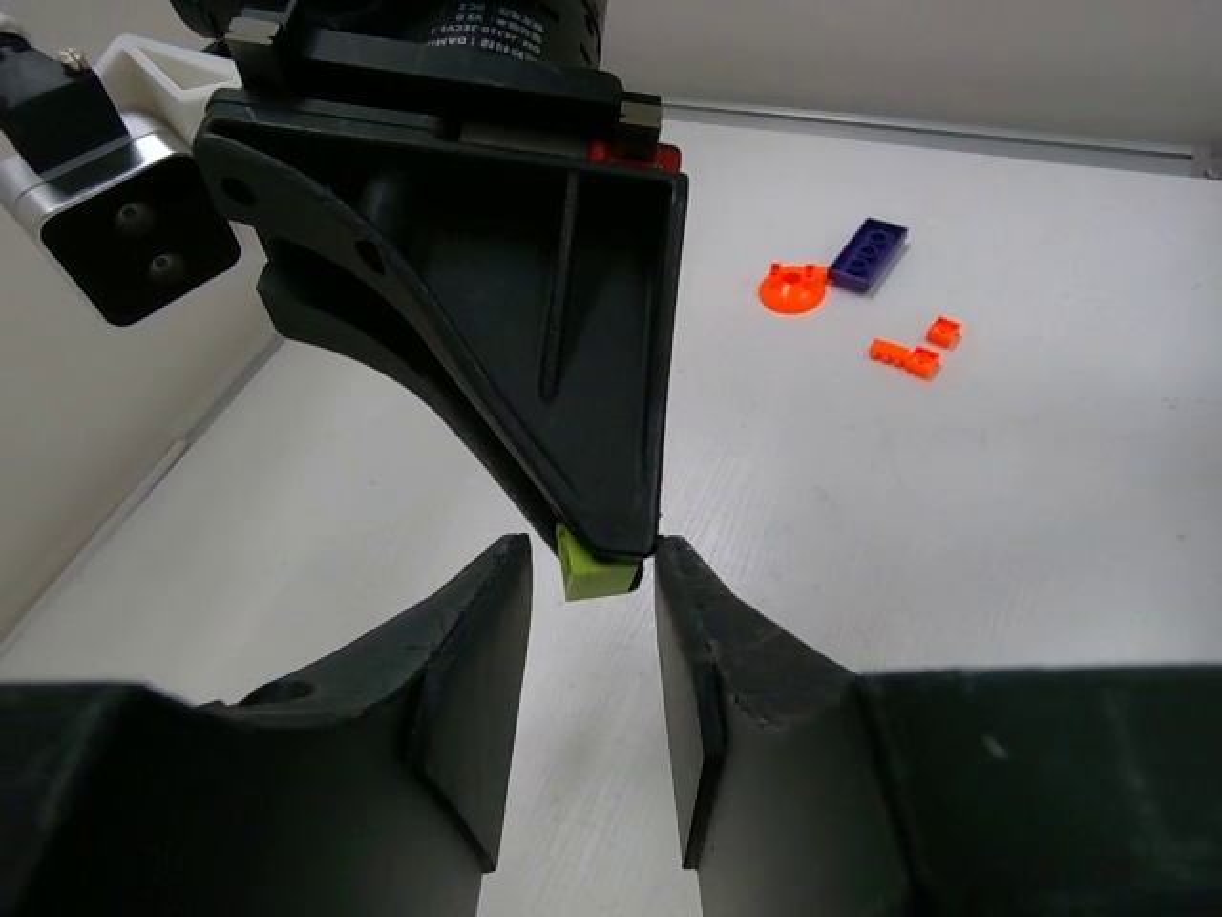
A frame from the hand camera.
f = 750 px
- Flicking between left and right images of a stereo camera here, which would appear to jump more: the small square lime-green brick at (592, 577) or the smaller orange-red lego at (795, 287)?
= the small square lime-green brick
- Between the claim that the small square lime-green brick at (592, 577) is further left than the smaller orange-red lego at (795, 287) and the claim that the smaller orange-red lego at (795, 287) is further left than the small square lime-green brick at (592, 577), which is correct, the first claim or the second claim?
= the first claim
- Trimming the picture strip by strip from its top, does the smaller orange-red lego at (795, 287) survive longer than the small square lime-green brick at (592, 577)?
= no
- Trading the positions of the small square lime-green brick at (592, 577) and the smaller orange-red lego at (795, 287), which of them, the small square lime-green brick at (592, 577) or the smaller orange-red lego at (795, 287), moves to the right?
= the small square lime-green brick
